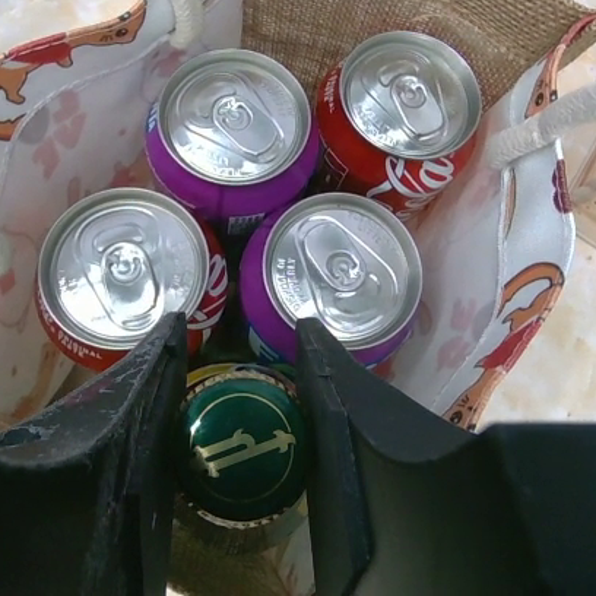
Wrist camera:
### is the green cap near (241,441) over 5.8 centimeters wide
no

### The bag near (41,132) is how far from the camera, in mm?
Approximately 191 millimeters.

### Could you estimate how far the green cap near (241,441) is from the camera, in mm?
That's 105 millimeters.

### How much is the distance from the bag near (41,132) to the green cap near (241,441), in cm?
Estimated: 13.4 centimeters.

